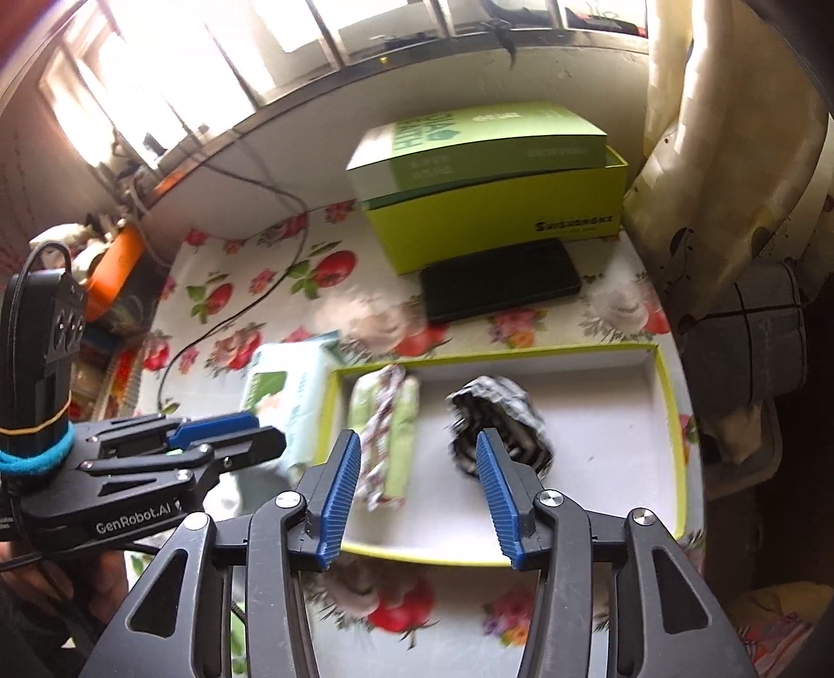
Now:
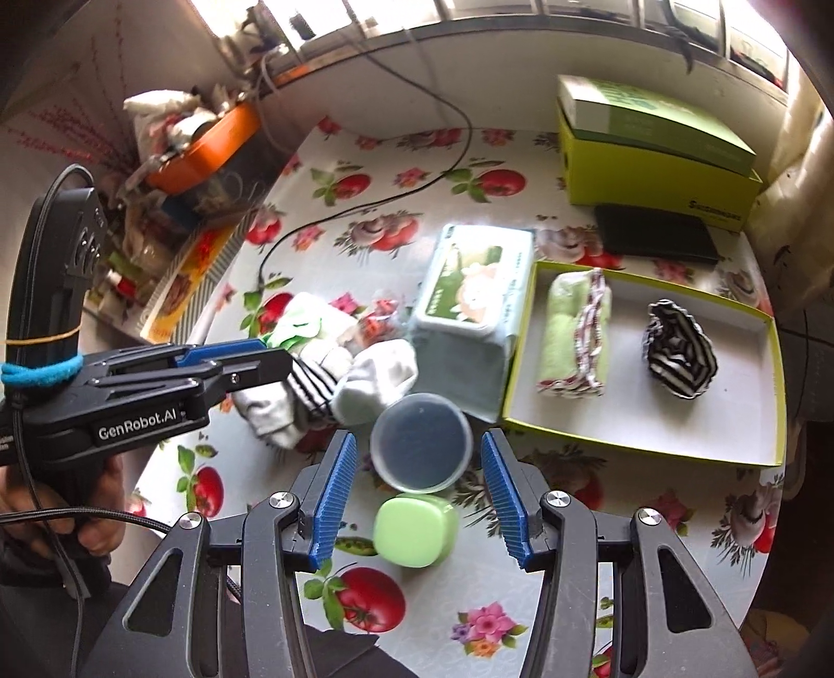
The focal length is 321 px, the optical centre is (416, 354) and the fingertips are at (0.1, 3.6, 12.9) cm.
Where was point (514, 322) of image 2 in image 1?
[301, 449]
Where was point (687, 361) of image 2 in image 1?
[511, 449]
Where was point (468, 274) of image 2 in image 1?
[260, 407]
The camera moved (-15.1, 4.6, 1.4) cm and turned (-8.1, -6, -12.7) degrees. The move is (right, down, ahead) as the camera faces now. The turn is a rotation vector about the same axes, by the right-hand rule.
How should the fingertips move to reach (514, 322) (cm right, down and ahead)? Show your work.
Same point in image 1: (301, 449)
Lens distortion: too large to triangulate
Estimated depth ≈ 23.0 cm
Right of the camera ≈ 7.3 cm
Down from the camera ≈ -2.4 cm
Offset = (right, down, depth) − fingertips = (7.3, -2.4, 23.0) − (0.1, 3.6, 12.9) = (7.2, -6.0, 10.1) cm
If I closed now, would that point be between the fingertips? no
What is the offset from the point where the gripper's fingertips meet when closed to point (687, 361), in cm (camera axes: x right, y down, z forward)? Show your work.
Same point in image 1: (511, 449)
Lens distortion: too large to triangulate
Estimated depth ≈ 19.6 cm
Right of the camera ≈ 22.5 cm
Down from the camera ≈ 0.6 cm
Offset = (right, down, depth) − fingertips = (22.5, 0.6, 19.6) − (0.1, 3.6, 12.9) = (22.4, -3.0, 6.7) cm
If I closed now, would that point be between the fingertips? no
